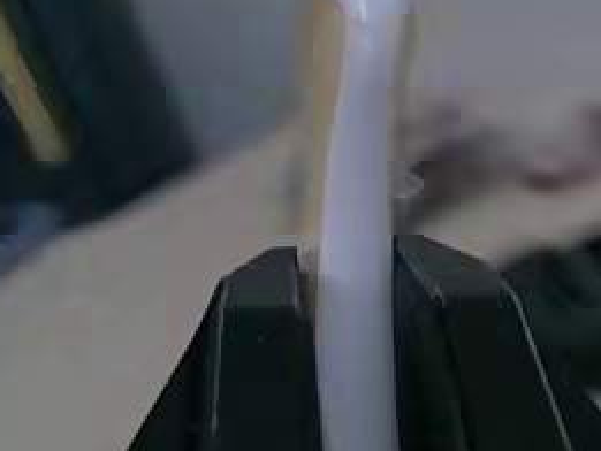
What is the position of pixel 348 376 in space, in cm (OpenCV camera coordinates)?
(0.4, 1.2, 7.6)

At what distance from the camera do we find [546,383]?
0.069m

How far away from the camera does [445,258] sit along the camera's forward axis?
0.273 feet

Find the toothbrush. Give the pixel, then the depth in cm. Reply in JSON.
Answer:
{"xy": [346, 106], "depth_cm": 8.9}

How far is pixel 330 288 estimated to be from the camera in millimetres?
80

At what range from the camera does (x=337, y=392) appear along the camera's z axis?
0.248ft

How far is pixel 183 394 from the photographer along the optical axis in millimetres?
70

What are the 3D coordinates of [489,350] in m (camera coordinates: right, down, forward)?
(0.015, 0.010, 0.070)

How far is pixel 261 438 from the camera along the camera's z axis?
0.063 m

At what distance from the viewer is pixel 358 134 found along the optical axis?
0.289 ft

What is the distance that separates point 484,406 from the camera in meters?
0.066
